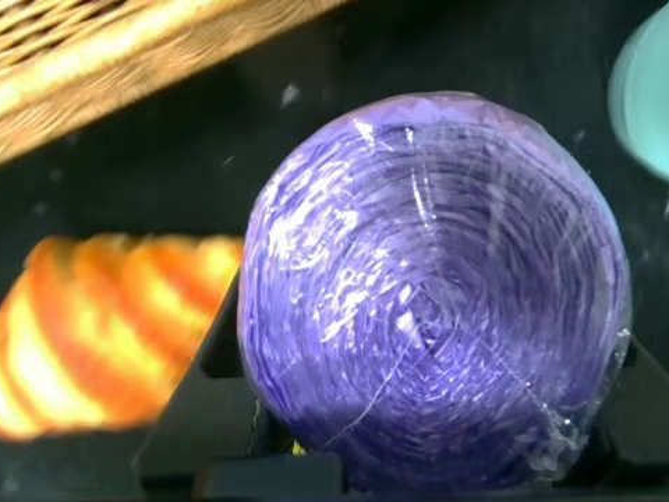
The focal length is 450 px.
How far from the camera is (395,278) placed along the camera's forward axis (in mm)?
70

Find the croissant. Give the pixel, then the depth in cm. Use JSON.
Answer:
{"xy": [77, 335], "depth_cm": 16.2}

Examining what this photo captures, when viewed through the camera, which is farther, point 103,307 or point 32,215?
point 32,215

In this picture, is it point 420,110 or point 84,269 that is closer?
point 420,110

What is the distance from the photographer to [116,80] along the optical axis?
0.160 metres

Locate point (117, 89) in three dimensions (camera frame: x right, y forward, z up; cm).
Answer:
(-7.9, 16.9, 5.9)

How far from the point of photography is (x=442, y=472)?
70 mm

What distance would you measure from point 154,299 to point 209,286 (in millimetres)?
20

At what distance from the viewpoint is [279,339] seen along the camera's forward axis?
7.4 centimetres

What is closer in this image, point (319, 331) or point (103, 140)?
point (319, 331)

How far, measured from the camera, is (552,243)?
0.068 m

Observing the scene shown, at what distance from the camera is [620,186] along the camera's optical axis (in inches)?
7.68

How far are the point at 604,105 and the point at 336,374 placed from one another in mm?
182

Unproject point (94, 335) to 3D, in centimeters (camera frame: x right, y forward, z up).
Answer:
(-8.5, 16.4, -3.0)

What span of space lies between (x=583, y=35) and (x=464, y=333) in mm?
170

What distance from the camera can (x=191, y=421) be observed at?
7.3cm

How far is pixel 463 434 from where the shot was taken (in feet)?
0.228

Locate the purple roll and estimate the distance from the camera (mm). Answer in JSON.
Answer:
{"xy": [432, 279], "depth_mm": 70}
